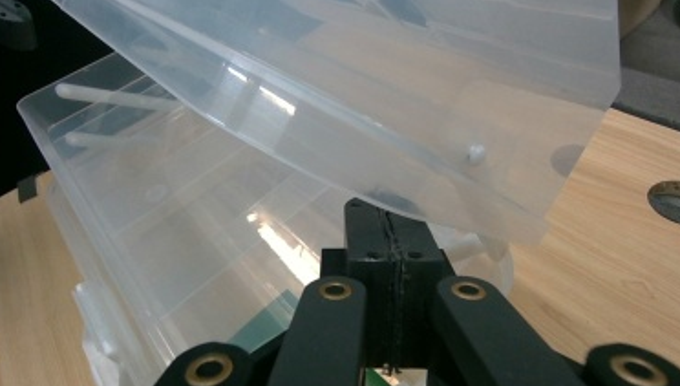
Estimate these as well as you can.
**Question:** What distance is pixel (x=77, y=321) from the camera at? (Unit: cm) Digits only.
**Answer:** 34.7

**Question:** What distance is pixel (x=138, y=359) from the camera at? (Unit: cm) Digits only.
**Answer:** 23.3

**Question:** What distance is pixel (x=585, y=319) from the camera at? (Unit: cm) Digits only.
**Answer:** 27.4

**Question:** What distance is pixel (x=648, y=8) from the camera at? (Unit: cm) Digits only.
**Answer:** 149.9

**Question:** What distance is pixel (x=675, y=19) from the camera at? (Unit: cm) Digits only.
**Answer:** 149.5

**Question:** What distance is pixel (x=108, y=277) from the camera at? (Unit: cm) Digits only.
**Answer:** 25.3

